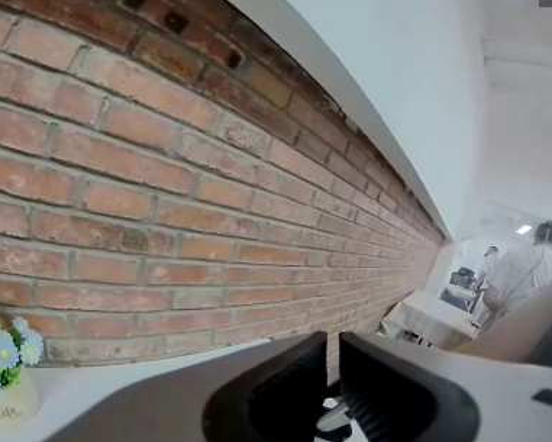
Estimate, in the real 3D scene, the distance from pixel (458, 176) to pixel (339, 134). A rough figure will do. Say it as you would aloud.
one hundred twenty-five centimetres
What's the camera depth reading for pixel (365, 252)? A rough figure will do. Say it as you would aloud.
ninety centimetres
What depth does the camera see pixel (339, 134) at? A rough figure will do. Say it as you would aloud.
fifty-eight centimetres
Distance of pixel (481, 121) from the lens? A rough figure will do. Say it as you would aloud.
one hundred forty-two centimetres
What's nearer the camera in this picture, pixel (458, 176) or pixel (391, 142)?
pixel (391, 142)
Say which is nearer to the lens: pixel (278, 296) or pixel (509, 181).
pixel (278, 296)
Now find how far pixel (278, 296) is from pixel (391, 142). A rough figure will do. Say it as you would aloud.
fifty-five centimetres
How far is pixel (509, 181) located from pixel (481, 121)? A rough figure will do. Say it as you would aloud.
one hundred eight centimetres
